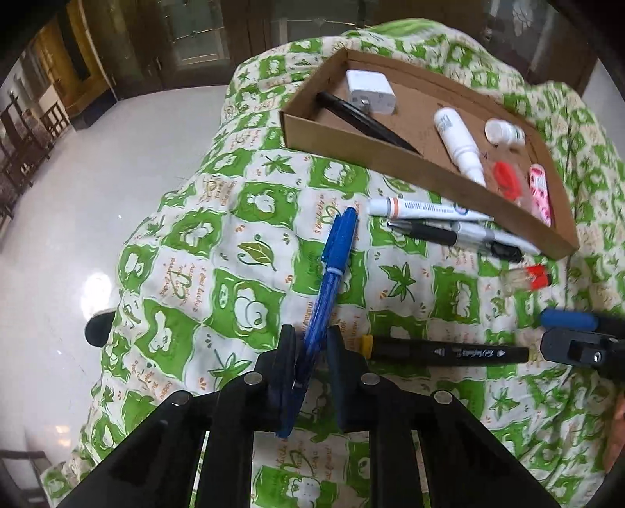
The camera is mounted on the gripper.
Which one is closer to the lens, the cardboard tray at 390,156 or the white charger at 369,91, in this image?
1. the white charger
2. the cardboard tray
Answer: 2
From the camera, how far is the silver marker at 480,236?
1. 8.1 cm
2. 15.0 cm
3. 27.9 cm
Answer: 2
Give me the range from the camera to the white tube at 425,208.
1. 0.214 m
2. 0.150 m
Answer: 2
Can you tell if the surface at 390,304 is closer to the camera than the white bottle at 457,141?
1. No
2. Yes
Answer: 2
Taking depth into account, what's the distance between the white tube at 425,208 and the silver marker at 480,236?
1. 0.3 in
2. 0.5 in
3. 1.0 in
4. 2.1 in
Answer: 4
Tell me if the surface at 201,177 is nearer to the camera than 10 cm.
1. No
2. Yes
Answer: 1
